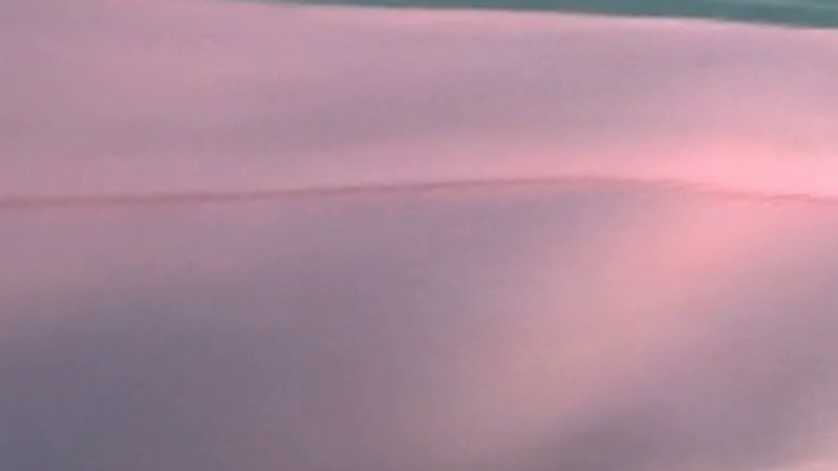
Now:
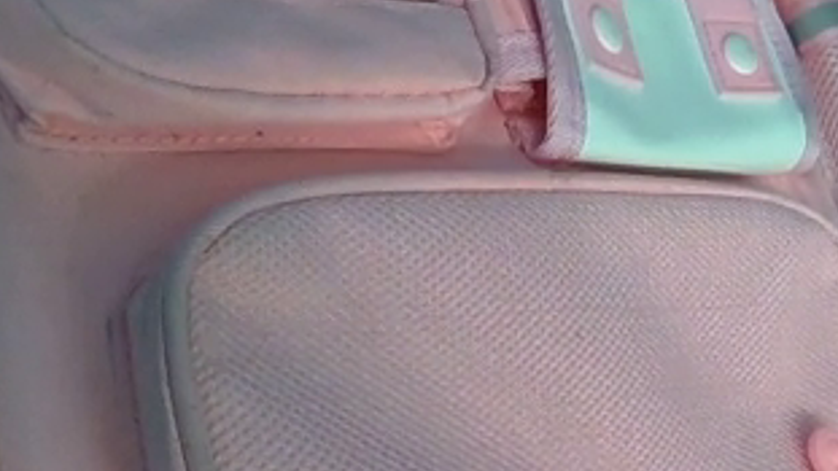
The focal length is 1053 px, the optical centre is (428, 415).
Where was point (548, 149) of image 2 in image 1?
out of view
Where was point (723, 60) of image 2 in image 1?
out of view
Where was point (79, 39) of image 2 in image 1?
out of view
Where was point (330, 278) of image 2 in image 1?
out of view
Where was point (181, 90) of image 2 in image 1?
out of view
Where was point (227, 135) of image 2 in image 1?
out of view
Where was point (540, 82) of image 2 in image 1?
out of view
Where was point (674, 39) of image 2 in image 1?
out of view
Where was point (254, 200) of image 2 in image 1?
out of view
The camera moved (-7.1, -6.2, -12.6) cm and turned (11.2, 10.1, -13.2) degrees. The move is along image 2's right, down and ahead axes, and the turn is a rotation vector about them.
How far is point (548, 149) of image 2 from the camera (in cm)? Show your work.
Match in image 1: out of view, so can't triangulate
Estimated depth ≈ 24.9 cm
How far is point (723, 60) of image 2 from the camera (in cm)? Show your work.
Match in image 1: out of view, so can't triangulate
Estimated depth ≈ 30.1 cm
